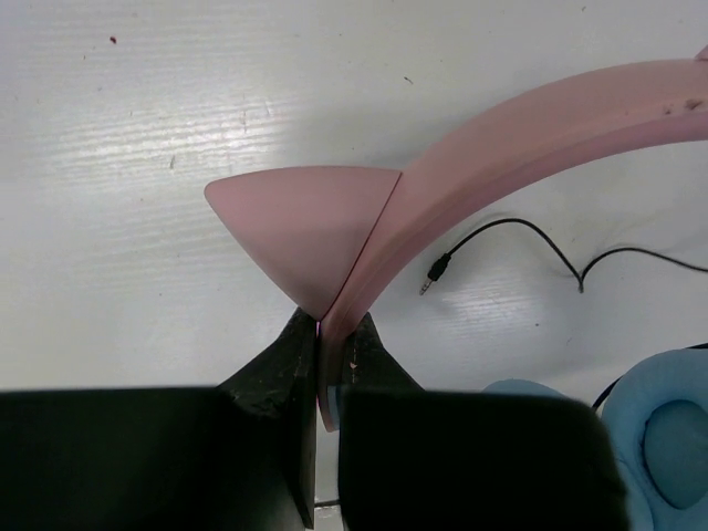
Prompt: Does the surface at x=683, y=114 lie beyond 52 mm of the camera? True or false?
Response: True.

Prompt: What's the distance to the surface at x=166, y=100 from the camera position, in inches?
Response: Approx. 9.9 in.

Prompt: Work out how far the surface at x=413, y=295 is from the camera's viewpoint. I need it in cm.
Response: Approx. 30.5 cm.

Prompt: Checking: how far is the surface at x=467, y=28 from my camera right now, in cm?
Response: Approx. 26.2 cm.

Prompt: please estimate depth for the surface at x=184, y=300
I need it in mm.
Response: Approx. 286 mm.

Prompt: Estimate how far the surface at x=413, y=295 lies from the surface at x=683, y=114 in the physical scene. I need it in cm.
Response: Approx. 23.0 cm.

